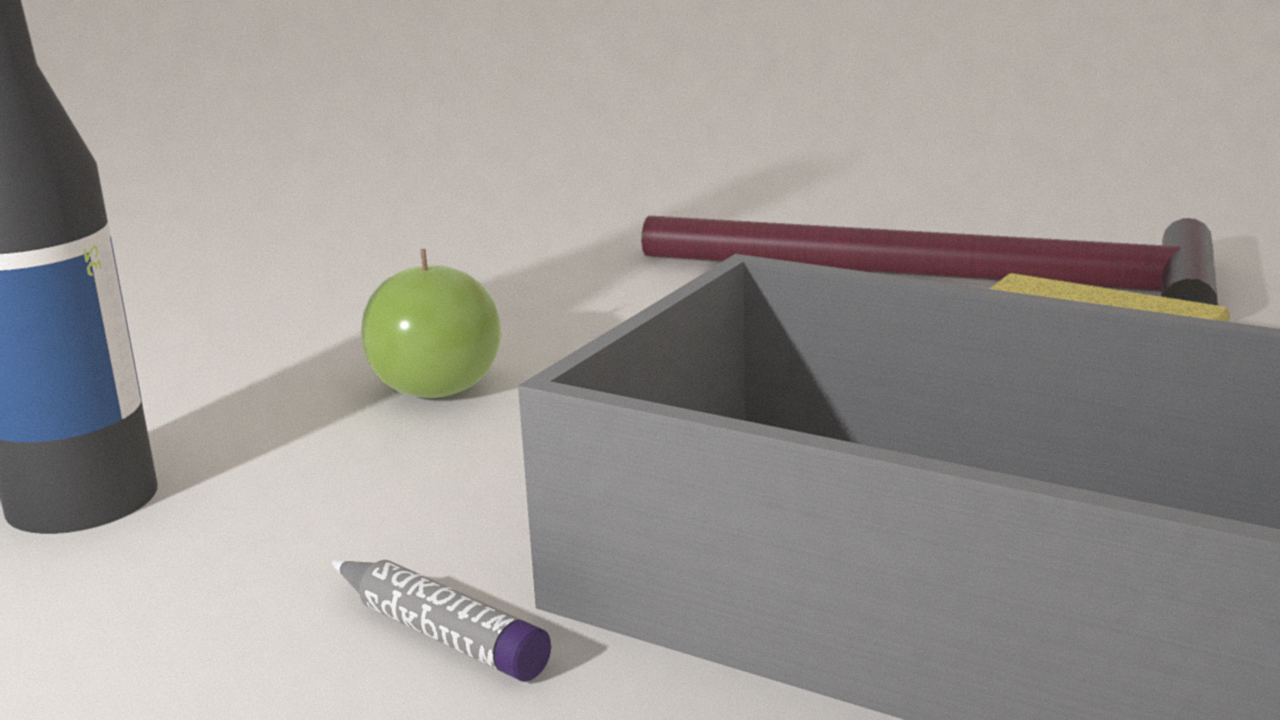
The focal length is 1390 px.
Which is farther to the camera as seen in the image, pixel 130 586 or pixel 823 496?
pixel 130 586

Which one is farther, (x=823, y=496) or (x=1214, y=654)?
(x=823, y=496)

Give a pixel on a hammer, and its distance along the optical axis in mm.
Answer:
(953, 253), 774 mm

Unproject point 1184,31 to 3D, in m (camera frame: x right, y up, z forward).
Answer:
(0.599, 0.361, 1.528)

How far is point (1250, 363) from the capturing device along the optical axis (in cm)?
47.2

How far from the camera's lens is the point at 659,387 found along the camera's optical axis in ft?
1.701

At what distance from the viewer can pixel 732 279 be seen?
1.826 feet

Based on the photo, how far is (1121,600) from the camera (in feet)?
1.201

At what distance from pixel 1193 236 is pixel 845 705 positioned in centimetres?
44.5

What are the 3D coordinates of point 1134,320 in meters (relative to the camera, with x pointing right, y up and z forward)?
(0.173, 0.014, 0.488)

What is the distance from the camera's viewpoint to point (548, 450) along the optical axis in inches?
17.87

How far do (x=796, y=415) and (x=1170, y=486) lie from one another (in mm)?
148

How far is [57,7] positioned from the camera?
2.149 metres

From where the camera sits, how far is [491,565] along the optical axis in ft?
1.677

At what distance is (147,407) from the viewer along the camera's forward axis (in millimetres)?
662

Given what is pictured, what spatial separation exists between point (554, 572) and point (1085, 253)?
1.347 ft

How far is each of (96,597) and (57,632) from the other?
23mm
